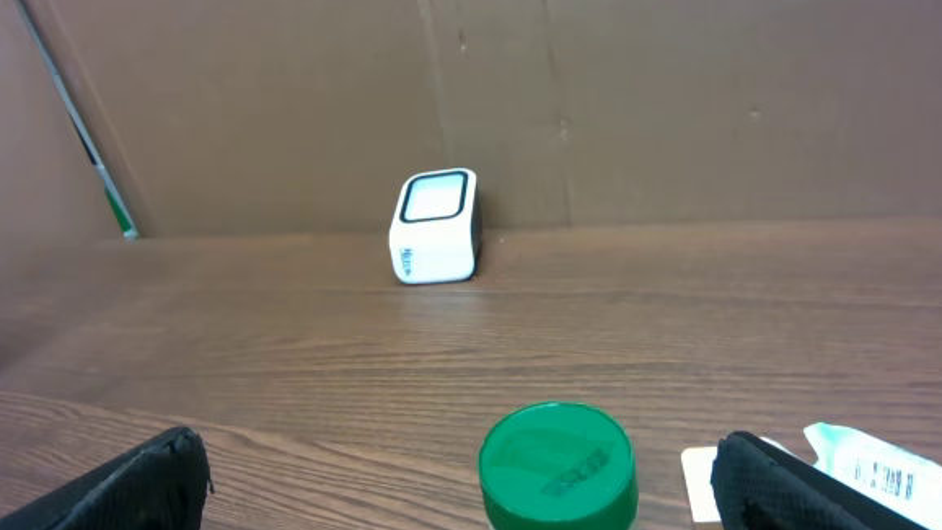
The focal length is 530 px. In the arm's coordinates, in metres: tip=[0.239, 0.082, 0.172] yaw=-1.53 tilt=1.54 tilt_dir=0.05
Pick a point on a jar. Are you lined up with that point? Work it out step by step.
Jar: pixel (554, 467)
Spot straight below the gripper: below the picture
Gap right in the picture ≈ 0.018 m
Gap up in the picture ≈ 0.088 m
Picture right, in the arm's axes = (cos(yaw), sin(yaw)) = (cos(-1.53), sin(-1.53)) = (0.041, -0.999)
Picture up, in the arm's axes = (-sin(yaw), cos(yaw)) = (0.999, 0.041)
Move = gap right * picture right + gap up * picture up = 0.018 * (0.041, -0.999) + 0.088 * (0.999, 0.041) = (0.089, -0.014) m
Goal = tip + move = (0.239, 0.082) + (0.089, -0.014) = (0.328, 0.068) m
Length of the move = sqrt(0.089^2 + (-0.014)^2) = 0.090 m
Lined up (within 0.02 m)? 0.090 >= 0.02, so no
